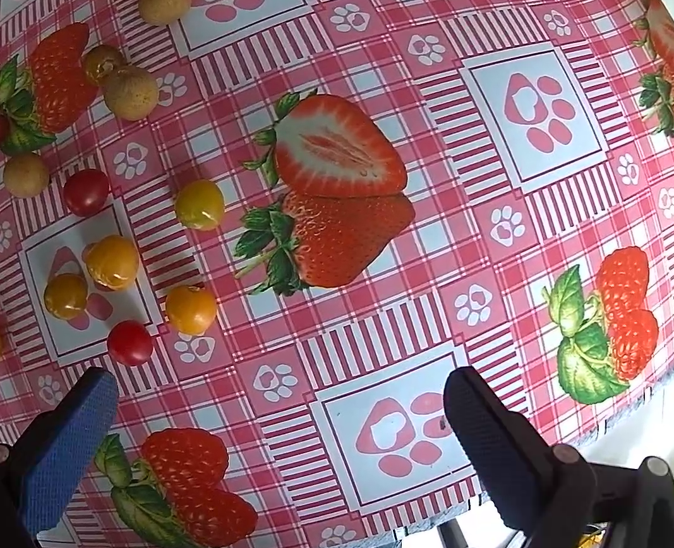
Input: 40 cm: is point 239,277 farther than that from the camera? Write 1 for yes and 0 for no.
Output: 0
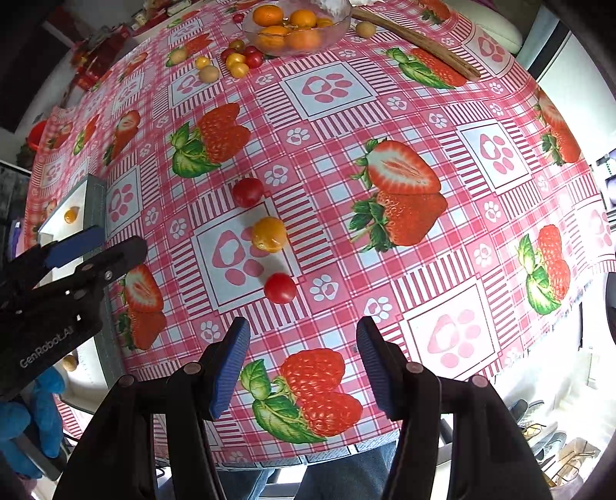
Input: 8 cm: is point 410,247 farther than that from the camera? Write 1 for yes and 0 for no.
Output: 1
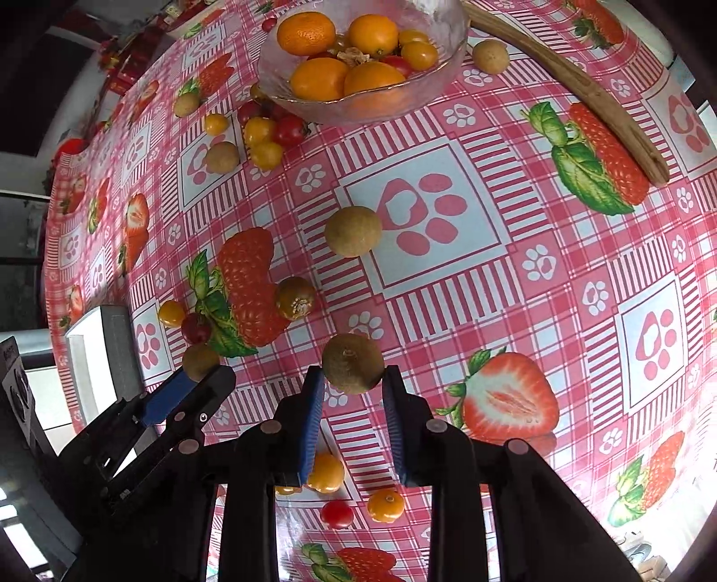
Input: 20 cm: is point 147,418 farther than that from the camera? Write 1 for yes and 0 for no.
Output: 0
